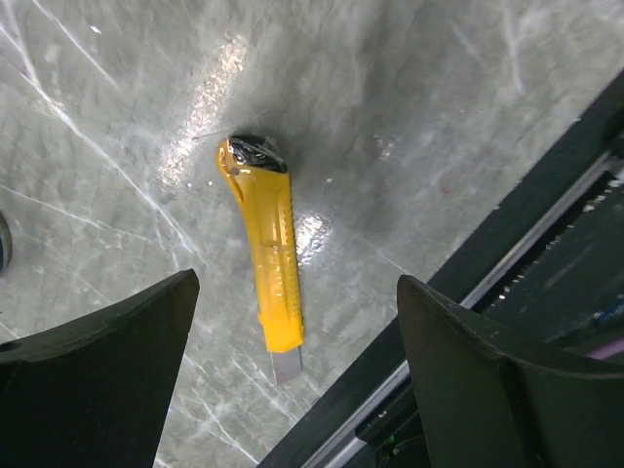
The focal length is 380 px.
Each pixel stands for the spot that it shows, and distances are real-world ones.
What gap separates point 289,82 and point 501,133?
0.105 meters

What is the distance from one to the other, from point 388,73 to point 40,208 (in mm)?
188

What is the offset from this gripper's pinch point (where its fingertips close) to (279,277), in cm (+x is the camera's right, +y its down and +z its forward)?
(-1.0, 0.4, 5.1)

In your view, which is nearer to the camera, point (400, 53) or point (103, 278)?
point (400, 53)

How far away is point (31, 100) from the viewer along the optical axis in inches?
6.90

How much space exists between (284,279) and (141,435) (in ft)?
0.355

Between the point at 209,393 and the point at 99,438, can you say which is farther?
the point at 209,393

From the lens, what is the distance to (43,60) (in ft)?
0.553

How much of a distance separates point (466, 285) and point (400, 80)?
0.122m

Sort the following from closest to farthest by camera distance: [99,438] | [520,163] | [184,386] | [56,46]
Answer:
[99,438], [56,46], [520,163], [184,386]

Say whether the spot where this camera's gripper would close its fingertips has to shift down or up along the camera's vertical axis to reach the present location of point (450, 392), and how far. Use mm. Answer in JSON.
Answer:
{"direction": "down", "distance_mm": 20}

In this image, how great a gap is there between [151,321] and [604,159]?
0.728 ft

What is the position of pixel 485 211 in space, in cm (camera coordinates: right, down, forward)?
(9.2, -1.3, 20.1)

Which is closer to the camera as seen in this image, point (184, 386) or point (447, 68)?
point (447, 68)

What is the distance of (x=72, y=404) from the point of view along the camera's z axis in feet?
0.240

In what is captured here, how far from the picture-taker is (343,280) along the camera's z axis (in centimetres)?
21.7

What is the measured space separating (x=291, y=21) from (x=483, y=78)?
0.090 metres

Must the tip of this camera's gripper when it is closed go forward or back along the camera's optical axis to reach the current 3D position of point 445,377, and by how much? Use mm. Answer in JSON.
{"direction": "back", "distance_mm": 54}

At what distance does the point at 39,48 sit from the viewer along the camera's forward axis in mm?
166

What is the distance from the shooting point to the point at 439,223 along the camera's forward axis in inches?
8.00

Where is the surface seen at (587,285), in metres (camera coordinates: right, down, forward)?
(0.158, 0.028, 0.216)

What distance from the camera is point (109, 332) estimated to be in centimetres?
8.6

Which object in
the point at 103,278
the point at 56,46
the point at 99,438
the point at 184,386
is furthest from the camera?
the point at 184,386

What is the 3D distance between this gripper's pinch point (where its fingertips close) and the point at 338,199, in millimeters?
64

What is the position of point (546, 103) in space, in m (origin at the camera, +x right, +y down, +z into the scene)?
(0.111, -0.063, 0.178)

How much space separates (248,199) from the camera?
0.589 ft

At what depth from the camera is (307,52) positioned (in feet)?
0.552
